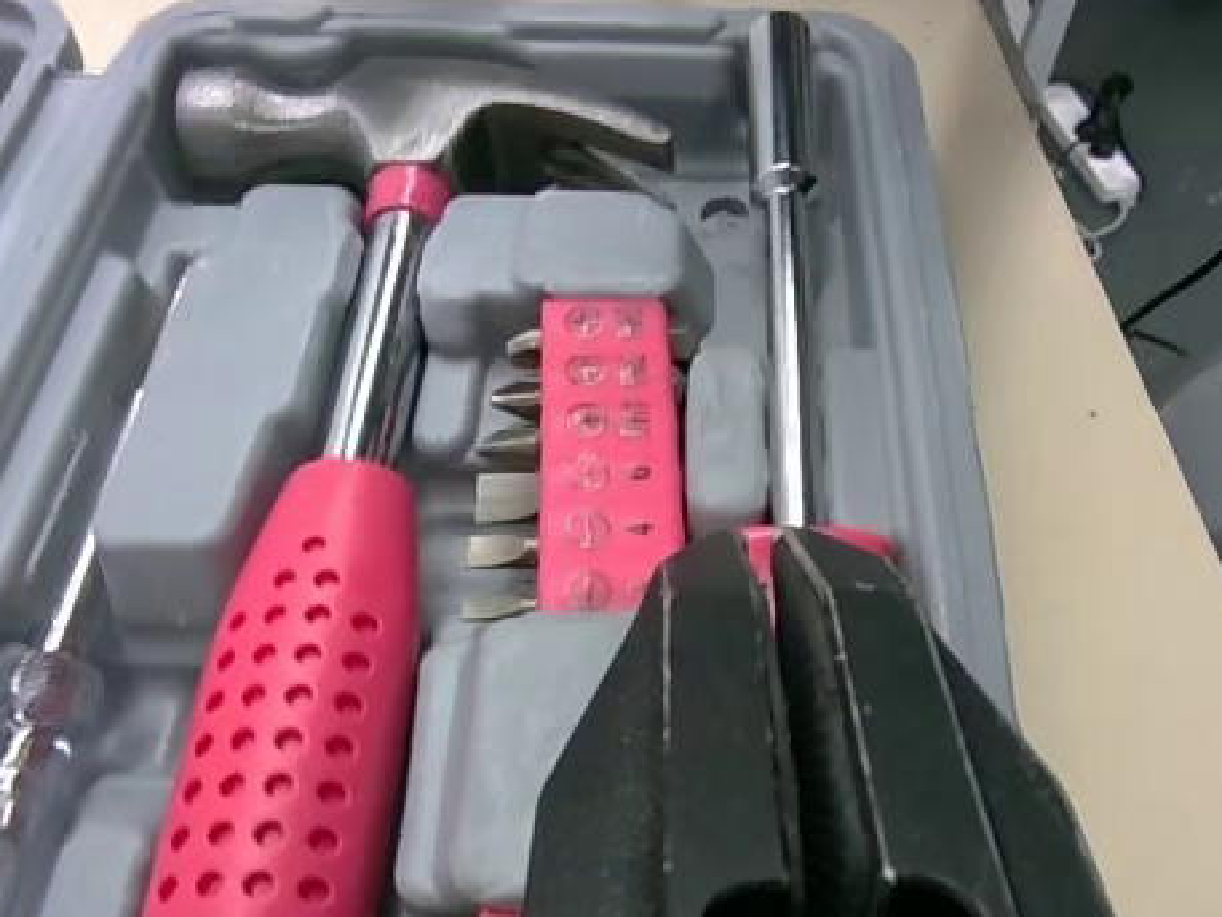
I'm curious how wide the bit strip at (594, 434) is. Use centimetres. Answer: It's about 1.6 centimetres across.
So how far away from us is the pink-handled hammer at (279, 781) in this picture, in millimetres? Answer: Roughly 99 millimetres.
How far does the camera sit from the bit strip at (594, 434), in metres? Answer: 0.120 metres from the camera.
